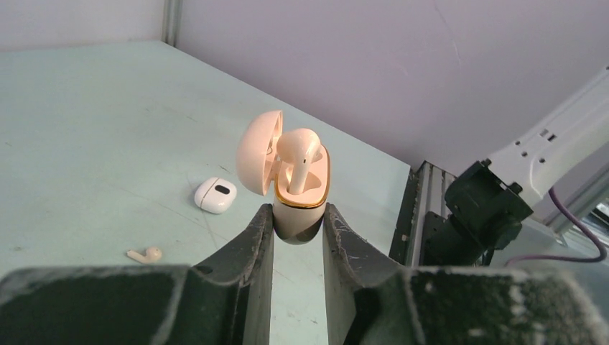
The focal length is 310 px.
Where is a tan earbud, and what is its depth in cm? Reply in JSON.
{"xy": [153, 251], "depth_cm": 30.4}
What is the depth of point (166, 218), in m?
0.353
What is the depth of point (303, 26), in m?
0.690
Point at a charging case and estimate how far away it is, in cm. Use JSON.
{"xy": [299, 208], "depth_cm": 12.0}
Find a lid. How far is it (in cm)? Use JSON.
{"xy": [256, 150], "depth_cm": 11.6}
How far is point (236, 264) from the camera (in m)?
0.077
